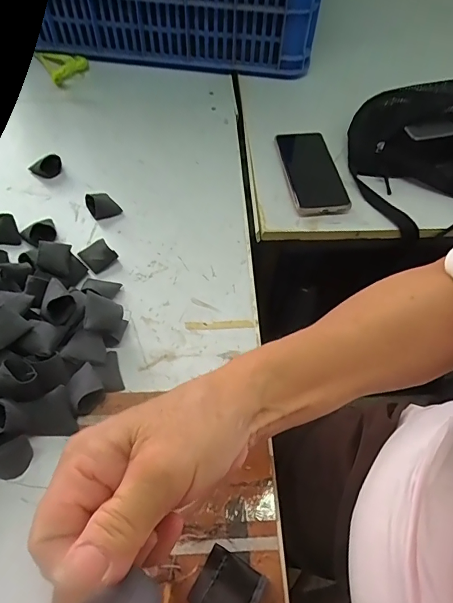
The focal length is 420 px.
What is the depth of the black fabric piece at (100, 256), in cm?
50.7
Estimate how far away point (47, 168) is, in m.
0.576
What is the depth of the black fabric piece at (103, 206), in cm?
54.8
